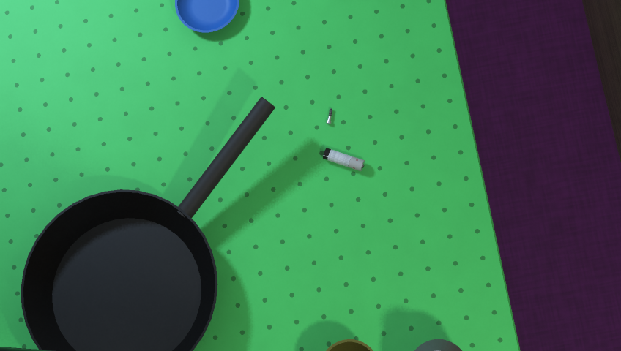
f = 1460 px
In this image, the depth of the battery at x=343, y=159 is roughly 5.9 feet.
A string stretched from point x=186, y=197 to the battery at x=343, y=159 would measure 0.6 feet.
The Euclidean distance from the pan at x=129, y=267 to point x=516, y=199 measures 2.8 feet.
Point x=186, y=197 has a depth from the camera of 5.8 feet.
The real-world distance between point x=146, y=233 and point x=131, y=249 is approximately 0.1 feet.
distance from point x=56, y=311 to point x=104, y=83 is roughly 1.0 feet
